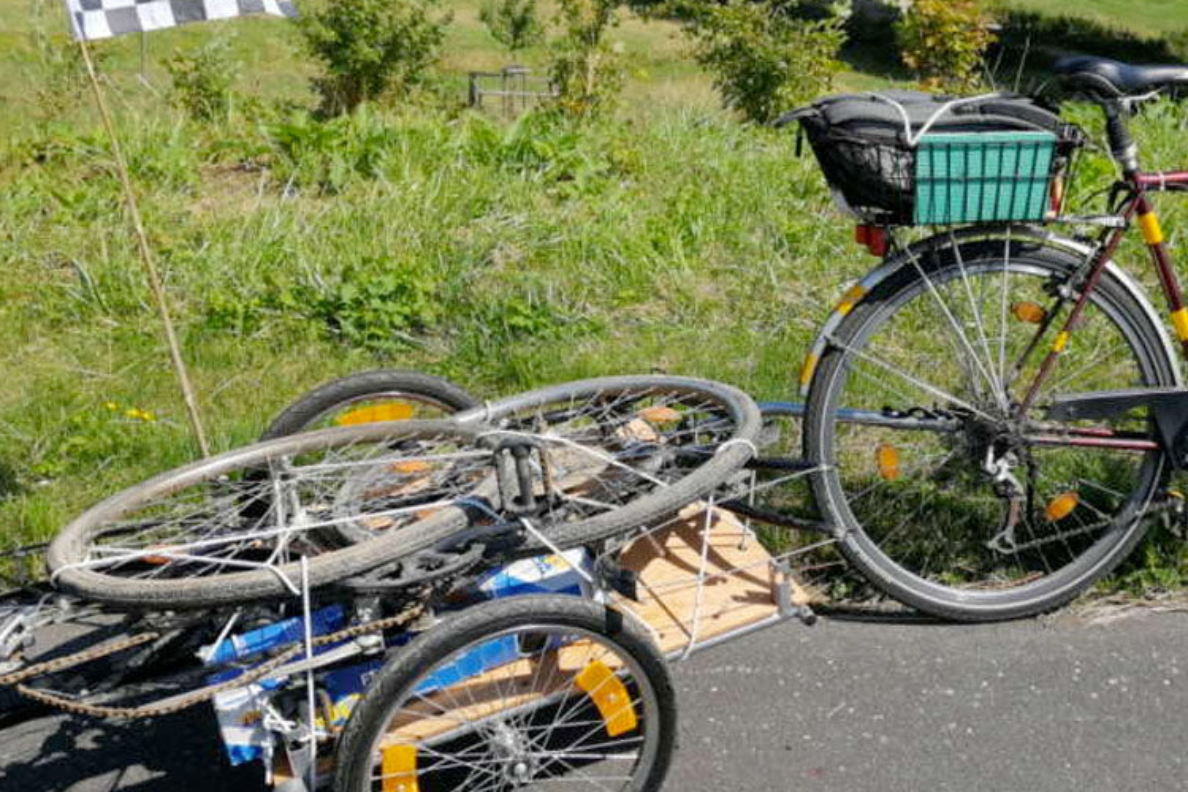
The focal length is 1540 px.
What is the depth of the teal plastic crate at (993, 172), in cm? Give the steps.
Edge pixels: (913, 179), (1056, 176)
Physical size ≈ 34.7 cm
Size in pixels = √((1056 - 913)² + (179 - 176)²) = 143 px
Distance from the camera = focal length × physical size / size in pixels = 1540 × 34.7 / 143 = 373.7 cm
